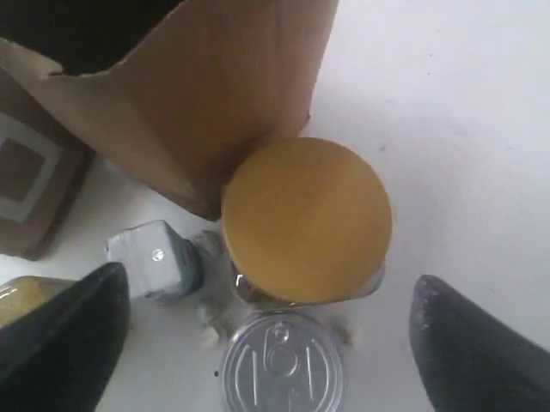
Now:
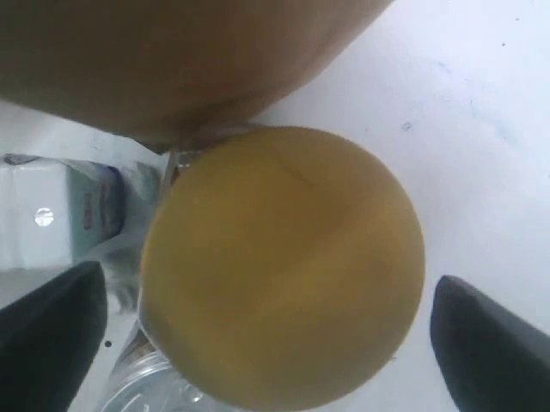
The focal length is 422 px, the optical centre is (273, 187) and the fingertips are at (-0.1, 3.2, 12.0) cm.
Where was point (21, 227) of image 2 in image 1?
[145, 265]
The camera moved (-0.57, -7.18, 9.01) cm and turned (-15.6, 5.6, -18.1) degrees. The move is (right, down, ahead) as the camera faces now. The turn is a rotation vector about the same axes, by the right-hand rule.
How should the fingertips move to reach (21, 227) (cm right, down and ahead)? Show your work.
Match in image 1: (145, 265)
Lens distortion: small
With the camera's turn undone = (145, 265) rotated by (15.6, -5.6, 18.1) degrees = (98, 100)
Shift in y = 100 - 227 = -127 px
Pixels from centre = 100 - 187 = -87 px
Depth = (focal length * move down - pixels from centre * move ahead) / shift = (422 * (-7.18) - (-87) * 9.01) / (-127) = (-3029.96 - (-783.87)) / (-127) = -2246.09 / (-127) = 17.7 cm
Right of the camera = (x - centre x) * depth / focal length = (21 - 273) * 17.7 / 422 = -10.6 cm
Down from the camera = (y - centre y) * depth / focal length = (227 - 187) * 17.7 / 422 = 1.7 cm
From the fingertips = (right, down, depth) - fingertips = (-10.6, 1.7, 17.7) - (-0.1, 3.2, 12.0) = (-10.5, -1.5, 5.7) cm
Between the fingers? no
